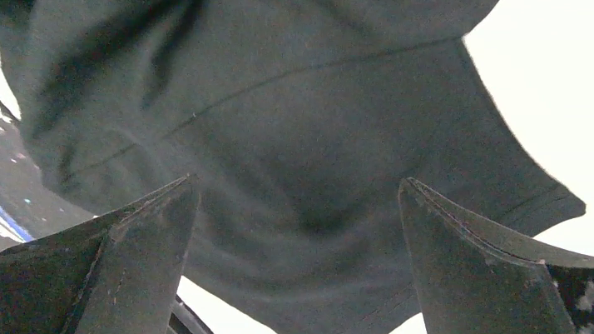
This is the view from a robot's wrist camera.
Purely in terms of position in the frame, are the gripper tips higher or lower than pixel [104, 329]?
higher
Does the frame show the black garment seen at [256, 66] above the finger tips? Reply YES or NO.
YES
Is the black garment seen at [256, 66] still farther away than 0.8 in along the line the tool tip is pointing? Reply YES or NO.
YES
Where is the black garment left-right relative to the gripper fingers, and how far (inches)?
0.7 in to the left
